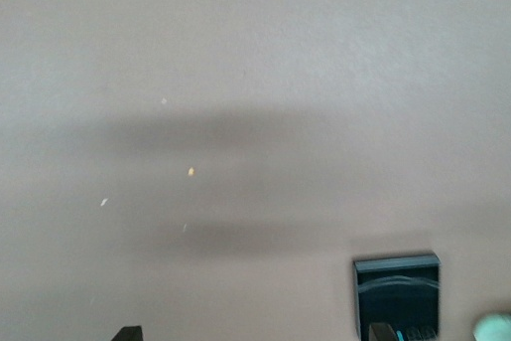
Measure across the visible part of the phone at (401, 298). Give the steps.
Actual span ≈ 7.4 cm
Edges: (354, 301), (438, 296)
Apparent span = √((438 - 354)² + (301 - 296)²) = 84 px
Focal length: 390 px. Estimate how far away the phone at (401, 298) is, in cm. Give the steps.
Depth = focal length · actual span / apparent span = 390 · 7.4 / 84 = 34.4 cm
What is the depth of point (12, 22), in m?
0.296
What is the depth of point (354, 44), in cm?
29.3
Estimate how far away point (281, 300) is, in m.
0.349
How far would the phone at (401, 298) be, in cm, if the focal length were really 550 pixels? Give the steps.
Depth = focal length · actual span / apparent span = 550 · 7.4 / 84 = 48.5 cm
